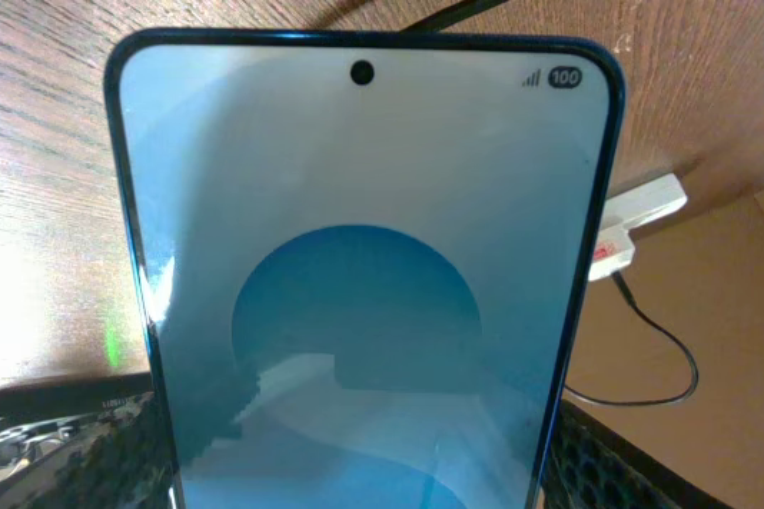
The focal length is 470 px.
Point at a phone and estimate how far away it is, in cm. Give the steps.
Position in the image: (358, 288)
Edge pixels: (133, 270), (586, 276)
Size in pixels = √((586 - 133)² + (276 - 270)²) = 453 px
Actual size ≈ 7.5 cm
Distance from the camera = focal length · actual size / size in pixels = 470 · 7.5 / 453 = 7.8 cm
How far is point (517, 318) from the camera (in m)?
0.080
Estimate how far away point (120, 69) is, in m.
0.066
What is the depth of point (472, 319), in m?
0.080
